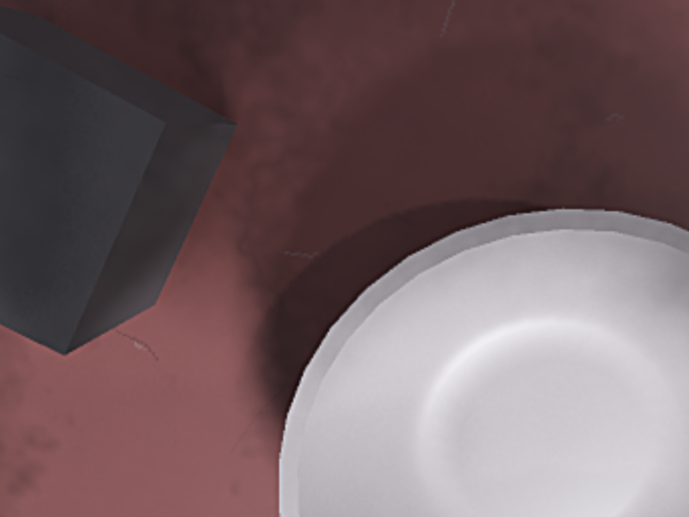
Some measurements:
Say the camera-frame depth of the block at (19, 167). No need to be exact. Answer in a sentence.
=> The block at (19, 167) sits 12 centimeters from the camera.
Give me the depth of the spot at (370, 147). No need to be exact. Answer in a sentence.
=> Relative to the camera, the spot at (370, 147) sits at a depth of 15 centimeters.
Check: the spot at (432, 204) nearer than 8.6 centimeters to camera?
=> No.
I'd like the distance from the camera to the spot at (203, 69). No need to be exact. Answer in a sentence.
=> The range from the camera to the spot at (203, 69) is 15 centimeters.
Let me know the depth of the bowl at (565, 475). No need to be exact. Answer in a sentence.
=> The depth of the bowl at (565, 475) is 15 centimeters.
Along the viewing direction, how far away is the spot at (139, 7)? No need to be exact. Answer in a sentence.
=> The distance from the camera to the spot at (139, 7) is 15 centimeters.
